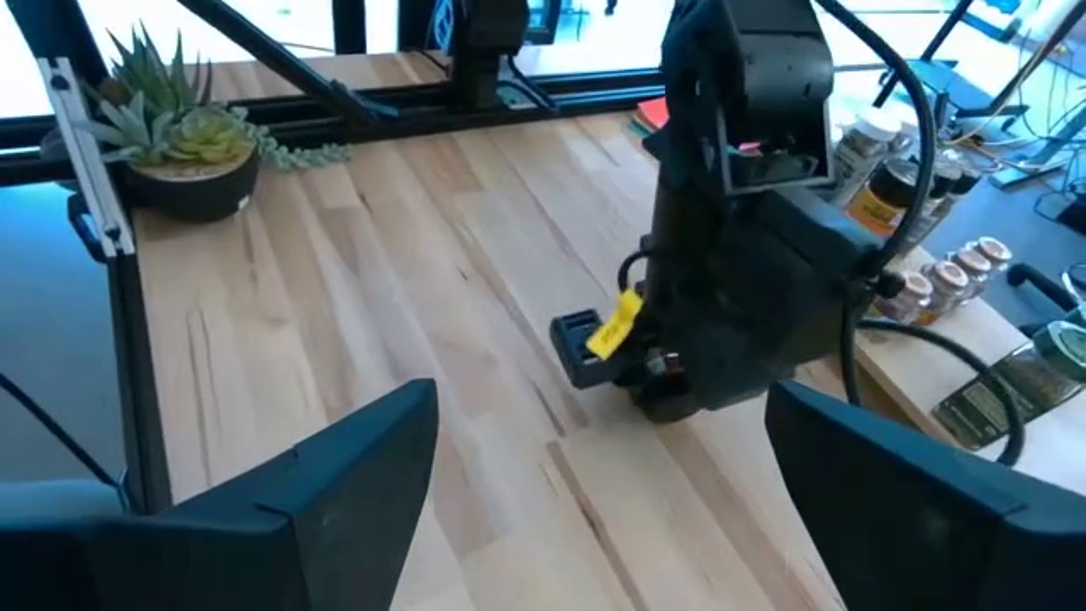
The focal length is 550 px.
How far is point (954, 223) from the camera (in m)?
2.383
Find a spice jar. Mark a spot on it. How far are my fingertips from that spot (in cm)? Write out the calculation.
Where the fingertips would meet: at (606, 400), depth ≈ 10.9 cm
Spice jar: at (947, 279), depth ≈ 47.0 cm
Forward = object depth - fingertip depth = 47.0 - 10.9 = 36.1 cm
Right of the fingertips ≈ 33.1 cm
Down from the fingertips ≈ -4.3 cm
Total distance = sqrt(forward^2 + right^2 + down^2) = sqrt(36.1^2 + 33.1^2 + (-4.3)^2) = 49.2 cm
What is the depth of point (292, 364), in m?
0.409
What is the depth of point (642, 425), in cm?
43.5
